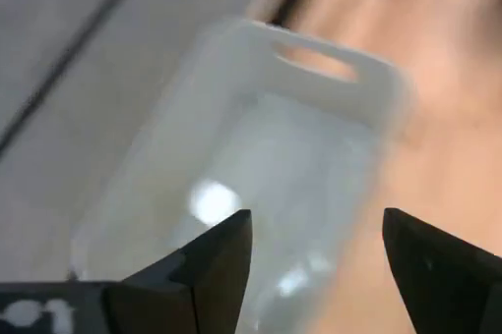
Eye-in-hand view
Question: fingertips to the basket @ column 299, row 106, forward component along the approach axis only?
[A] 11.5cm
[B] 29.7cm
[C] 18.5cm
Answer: C

